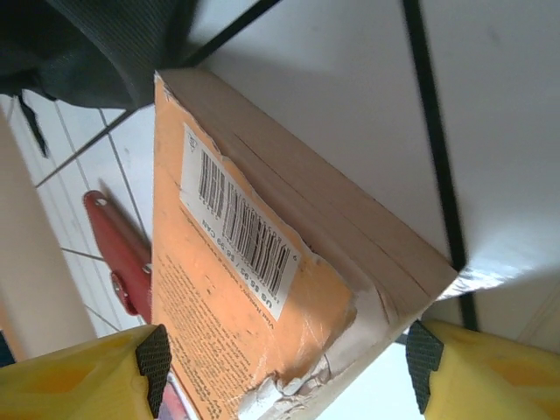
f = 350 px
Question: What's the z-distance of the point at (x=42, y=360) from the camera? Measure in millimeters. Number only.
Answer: 70

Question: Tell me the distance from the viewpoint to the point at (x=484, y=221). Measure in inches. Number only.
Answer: 2.8

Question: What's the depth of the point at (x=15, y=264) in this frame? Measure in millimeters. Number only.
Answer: 547

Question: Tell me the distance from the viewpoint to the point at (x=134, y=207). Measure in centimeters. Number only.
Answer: 22.6

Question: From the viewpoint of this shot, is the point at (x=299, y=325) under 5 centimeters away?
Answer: Nope.

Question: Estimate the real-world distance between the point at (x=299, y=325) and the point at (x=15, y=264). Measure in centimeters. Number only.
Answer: 62.9

